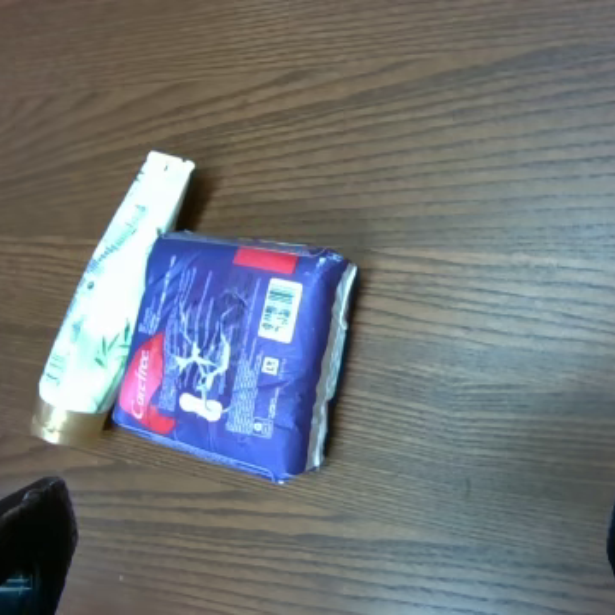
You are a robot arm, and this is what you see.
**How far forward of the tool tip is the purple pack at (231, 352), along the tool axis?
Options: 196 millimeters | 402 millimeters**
196 millimeters

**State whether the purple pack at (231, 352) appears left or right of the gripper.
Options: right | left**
left

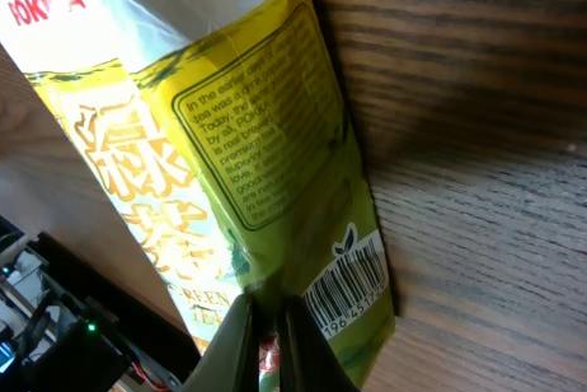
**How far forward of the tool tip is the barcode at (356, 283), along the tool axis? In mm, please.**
14 millimeters.

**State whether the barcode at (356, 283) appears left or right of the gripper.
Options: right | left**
right

